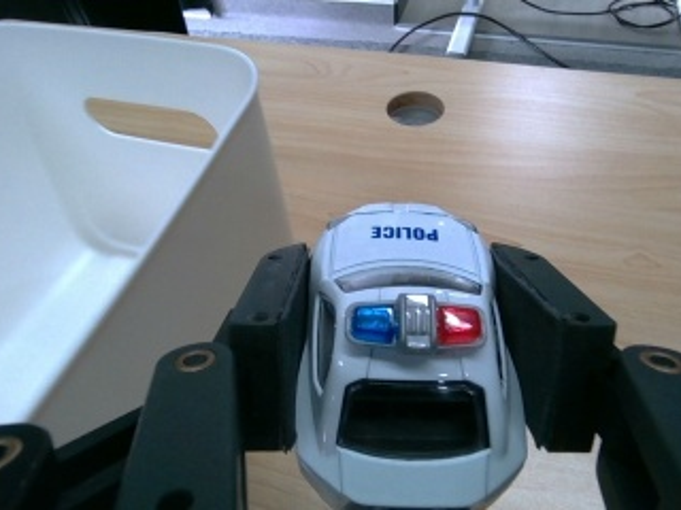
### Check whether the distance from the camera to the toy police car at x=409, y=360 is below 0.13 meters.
Yes

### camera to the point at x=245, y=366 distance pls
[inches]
3 inches

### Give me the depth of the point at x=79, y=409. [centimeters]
12 centimeters

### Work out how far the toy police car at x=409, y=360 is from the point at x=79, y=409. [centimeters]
10 centimeters

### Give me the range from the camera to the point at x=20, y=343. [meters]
0.29 meters

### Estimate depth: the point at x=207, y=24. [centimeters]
189 centimeters

